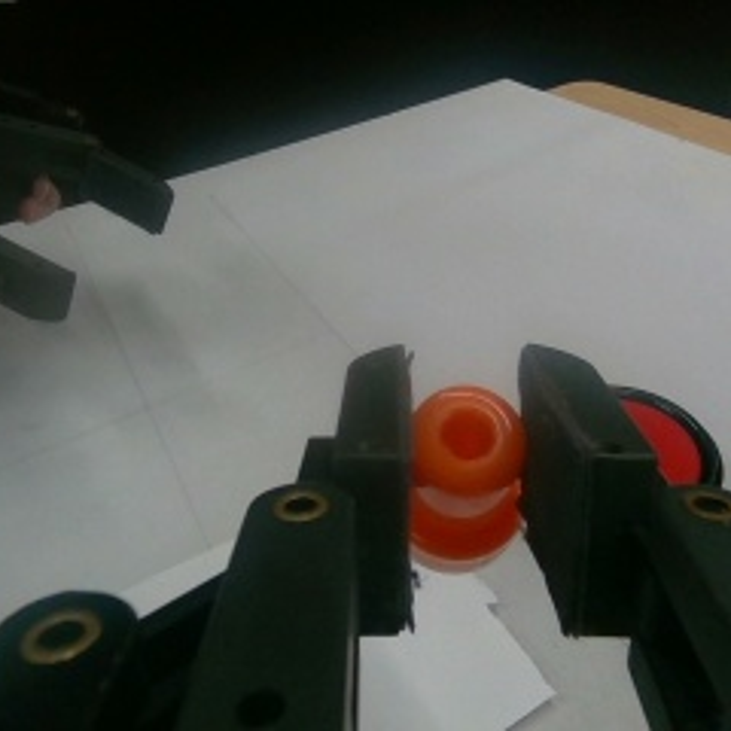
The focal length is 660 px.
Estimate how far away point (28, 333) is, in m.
0.346
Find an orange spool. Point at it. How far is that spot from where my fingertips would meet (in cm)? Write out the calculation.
Where the fingertips would meet: at (459, 403), depth: about 11.2 cm
Orange spool: at (467, 430), depth: about 9.4 cm
Forward = object depth - fingertip depth = 9.4 - 11.2 = -1.8 cm
Right of the fingertips: about 0.0 cm
Down from the fingertips: about 0.3 cm
Total distance = sqrt(forward^2 + right^2 + down^2) = sqrt((-1.8)^2 + 0.0^2 + 0.3^2) = 1.8 cm
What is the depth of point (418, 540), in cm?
9.7
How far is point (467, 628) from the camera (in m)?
0.197
